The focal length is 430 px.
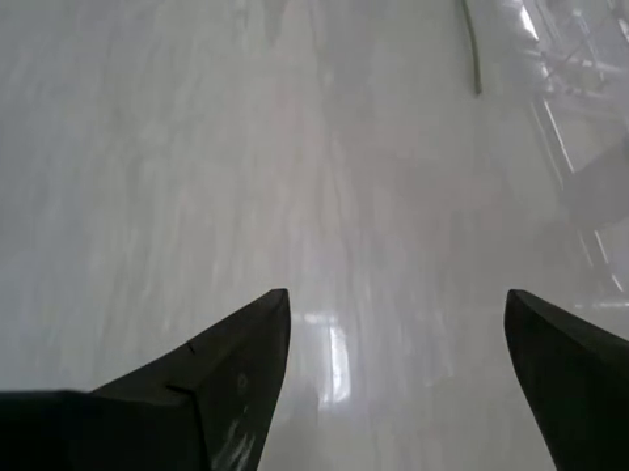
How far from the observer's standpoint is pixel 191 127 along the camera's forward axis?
0.223 m

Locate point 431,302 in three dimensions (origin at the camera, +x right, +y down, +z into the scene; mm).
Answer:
(62, 36, 217)

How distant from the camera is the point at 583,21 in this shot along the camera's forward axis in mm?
401

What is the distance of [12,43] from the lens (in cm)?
21.6

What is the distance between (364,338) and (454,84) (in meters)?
0.203

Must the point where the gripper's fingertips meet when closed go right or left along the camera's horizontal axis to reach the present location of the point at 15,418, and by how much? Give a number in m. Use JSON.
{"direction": "left", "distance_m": 0.047}

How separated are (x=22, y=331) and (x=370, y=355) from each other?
138 millimetres

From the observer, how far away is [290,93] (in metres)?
0.252

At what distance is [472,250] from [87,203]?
19.7 centimetres

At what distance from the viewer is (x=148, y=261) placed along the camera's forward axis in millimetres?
189

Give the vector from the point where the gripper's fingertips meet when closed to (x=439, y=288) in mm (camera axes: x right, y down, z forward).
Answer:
(45, 10, 115)

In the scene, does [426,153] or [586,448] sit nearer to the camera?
[586,448]

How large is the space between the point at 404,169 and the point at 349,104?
0.177 ft

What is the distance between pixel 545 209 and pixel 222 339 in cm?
26.2

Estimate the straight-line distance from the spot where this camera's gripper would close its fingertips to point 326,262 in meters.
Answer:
0.105

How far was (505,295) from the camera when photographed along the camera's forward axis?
0.231m

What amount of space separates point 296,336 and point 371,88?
0.169m

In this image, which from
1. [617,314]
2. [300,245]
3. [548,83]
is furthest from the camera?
[548,83]

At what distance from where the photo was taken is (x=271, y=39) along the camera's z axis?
266 millimetres

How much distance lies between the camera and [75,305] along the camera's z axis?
175 millimetres

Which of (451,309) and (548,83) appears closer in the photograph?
(451,309)

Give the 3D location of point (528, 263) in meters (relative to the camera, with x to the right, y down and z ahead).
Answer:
(0.132, 0.017, 0.246)

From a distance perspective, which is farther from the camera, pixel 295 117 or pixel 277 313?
pixel 295 117

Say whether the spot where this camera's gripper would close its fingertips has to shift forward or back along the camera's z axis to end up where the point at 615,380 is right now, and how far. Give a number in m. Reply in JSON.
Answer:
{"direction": "back", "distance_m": 0.047}

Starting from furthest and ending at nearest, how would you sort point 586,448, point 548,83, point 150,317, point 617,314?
point 548,83
point 617,314
point 150,317
point 586,448

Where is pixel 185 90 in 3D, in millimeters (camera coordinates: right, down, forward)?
(-68, -77, 232)

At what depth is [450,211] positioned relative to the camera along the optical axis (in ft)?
0.809
